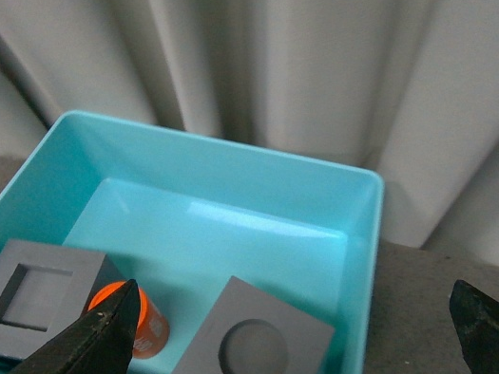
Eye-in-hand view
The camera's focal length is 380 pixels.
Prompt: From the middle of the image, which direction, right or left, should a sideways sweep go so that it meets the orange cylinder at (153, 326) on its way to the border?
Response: left

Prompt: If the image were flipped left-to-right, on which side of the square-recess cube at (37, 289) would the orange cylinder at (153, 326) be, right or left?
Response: left

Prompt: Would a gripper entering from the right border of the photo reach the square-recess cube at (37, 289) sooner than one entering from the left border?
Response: no

